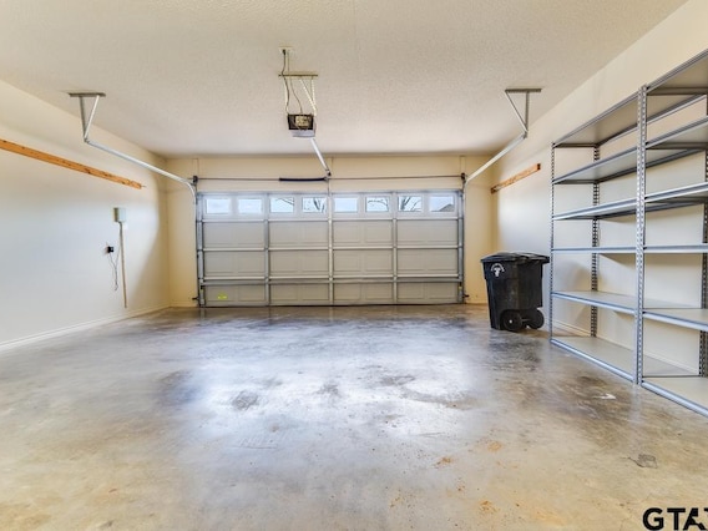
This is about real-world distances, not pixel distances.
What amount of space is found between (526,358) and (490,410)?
4.12 feet

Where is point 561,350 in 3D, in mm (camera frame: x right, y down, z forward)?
(2078, 853, 3250)

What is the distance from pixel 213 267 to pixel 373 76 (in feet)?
16.1

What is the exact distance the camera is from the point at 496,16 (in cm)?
257

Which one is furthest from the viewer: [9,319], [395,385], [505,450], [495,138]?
[495,138]

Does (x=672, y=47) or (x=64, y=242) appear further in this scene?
(x=64, y=242)

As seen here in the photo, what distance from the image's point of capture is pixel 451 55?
3100 mm

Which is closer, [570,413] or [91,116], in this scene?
[570,413]

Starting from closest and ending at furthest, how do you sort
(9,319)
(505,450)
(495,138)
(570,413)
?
(505,450) < (570,413) < (9,319) < (495,138)

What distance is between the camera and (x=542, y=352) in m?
3.22

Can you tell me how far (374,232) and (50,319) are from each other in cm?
497

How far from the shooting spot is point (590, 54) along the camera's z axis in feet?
9.97

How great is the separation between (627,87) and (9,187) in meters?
6.40

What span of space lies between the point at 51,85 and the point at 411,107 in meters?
4.05

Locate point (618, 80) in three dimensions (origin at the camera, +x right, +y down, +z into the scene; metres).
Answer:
(2.52, -1.76, 3.07)

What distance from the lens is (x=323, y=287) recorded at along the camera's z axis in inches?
266

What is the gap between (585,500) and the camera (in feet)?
4.18

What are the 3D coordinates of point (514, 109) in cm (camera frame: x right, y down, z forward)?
(194, -188, 395)

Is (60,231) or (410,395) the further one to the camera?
(60,231)

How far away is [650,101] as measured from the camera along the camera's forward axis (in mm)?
2445

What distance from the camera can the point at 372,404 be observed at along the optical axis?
85.8 inches

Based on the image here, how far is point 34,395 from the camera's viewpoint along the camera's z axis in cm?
249

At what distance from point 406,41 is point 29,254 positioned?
15.5ft
